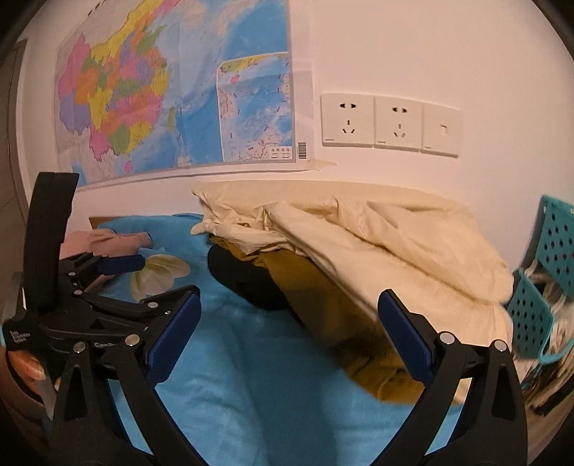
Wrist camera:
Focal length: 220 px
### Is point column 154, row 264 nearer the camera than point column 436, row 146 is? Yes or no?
No

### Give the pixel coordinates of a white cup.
No white cup in this image

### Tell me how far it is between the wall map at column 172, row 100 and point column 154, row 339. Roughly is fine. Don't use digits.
Forty centimetres

